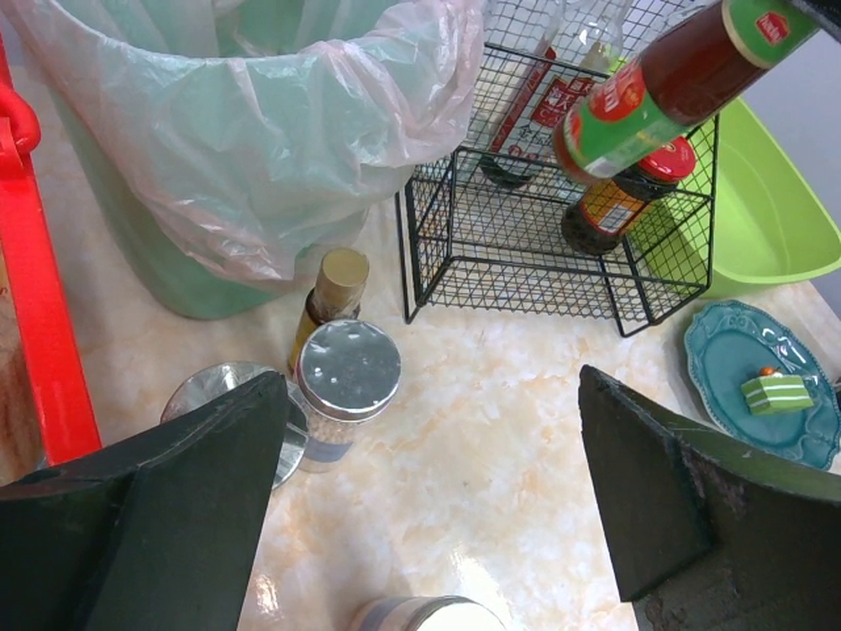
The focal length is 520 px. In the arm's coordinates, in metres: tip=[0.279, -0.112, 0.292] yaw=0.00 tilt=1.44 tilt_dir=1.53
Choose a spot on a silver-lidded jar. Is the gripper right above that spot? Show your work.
Silver-lidded jar: at (348, 362)
Going straight down, the gripper lands at: (321, 535)
Error right in the image ≈ -0.010 m (measured in the arm's xy plane; from this camera angle, the point appears right of the landing spot)
Error up in the image ≈ 0.066 m
Image right, in the arm's axes = (cos(yaw), sin(yaw)) = (cos(0.00), sin(0.00)) = (1.000, 0.000)
Image up, in the arm's axes = (-sin(yaw), cos(yaw)) = (0.000, 1.000)
Move = error right × image right + error up × image up = -0.010 × (1.000, 0.000) + 0.066 × (0.000, 1.000) = (-0.010, 0.066) m
Goal = tip + move = (0.279, -0.112) + (-0.010, 0.066) = (0.269, -0.046) m
Length of the move = √((-0.010)² + 0.066²) = 0.067 m
Lined up (within 0.02 m)? 0.067 ≥ 0.02, so no
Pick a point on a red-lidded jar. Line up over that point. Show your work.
Red-lidded jar: at (594, 224)
Going straight down, the gripper lands at: (321, 535)
Error right in the image ≈ 0.224 m
Error up in the image ≈ 0.286 m
Image right, in the arm's axes = (cos(yaw), sin(yaw)) = (cos(0.00), sin(0.00)) = (1.000, 0.000)
Image up, in the arm's axes = (-sin(yaw), cos(yaw)) = (0.000, 1.000)
Move = error right × image right + error up × image up = 0.224 × (1.000, 0.000) + 0.286 × (0.000, 1.000) = (0.224, 0.286) m
Goal = tip + move = (0.279, -0.112) + (0.224, 0.286) = (0.503, 0.174) m
Length of the move = √(0.224² + 0.286²) = 0.363 m
Lined up before moving (within 0.02 m)? 0.363 ≥ 0.02, so no
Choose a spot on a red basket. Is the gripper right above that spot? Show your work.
Red basket: at (54, 367)
Going straight down, the gripper lands at: (321, 535)
Error right in the image ≈ -0.111 m
Error up in the image ≈ 0.007 m
Image right, in the arm's axes = (cos(yaw), sin(yaw)) = (cos(0.00), sin(0.00)) = (1.000, 0.000)
Image up, in the arm's axes = (-sin(yaw), cos(yaw)) = (0.000, 1.000)
Move = error right × image right + error up × image up = -0.111 × (1.000, 0.000) + 0.007 × (0.000, 1.000) = (-0.111, 0.007) m
Goal = tip + move = (0.279, -0.112) + (-0.111, 0.007) = (0.168, -0.105) m
Length of the move = √((-0.111)² + 0.007²) = 0.111 m
Lined up (within 0.02 m)? 0.111 ≥ 0.02, so no
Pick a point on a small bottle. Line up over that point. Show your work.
Small bottle: at (334, 299)
Going straight down, the gripper lands at: (321, 535)
Error right in the image ≈ -0.021 m (measured in the arm's xy plane; from this camera angle, the point appears right of the landing spot)
Error up in the image ≈ 0.113 m
Image right, in the arm's axes = (cos(yaw), sin(yaw)) = (cos(0.00), sin(0.00)) = (1.000, 0.000)
Image up, in the arm's axes = (-sin(yaw), cos(yaw)) = (0.000, 1.000)
Move = error right × image right + error up × image up = -0.021 × (1.000, 0.000) + 0.113 × (0.000, 1.000) = (-0.021, 0.113) m
Goal = tip + move = (0.279, -0.112) + (-0.021, 0.113) = (0.258, 0.001) m
Length of the move = √((-0.021)² + 0.113²) = 0.115 m
Lined up before moving (within 0.02 m)? 0.115 ≥ 0.02, so no
